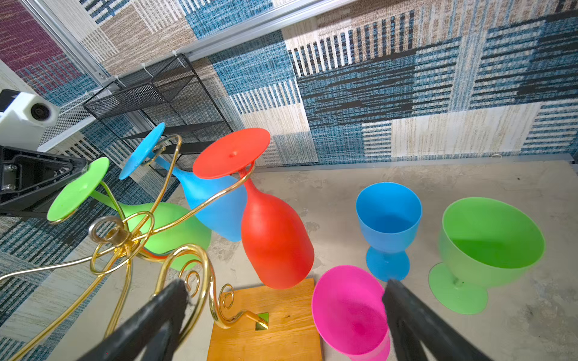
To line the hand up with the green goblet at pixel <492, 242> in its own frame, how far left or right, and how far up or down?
right by 10.7 inches, then down by 4.0 inches
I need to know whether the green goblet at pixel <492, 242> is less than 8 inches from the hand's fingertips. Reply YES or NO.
NO
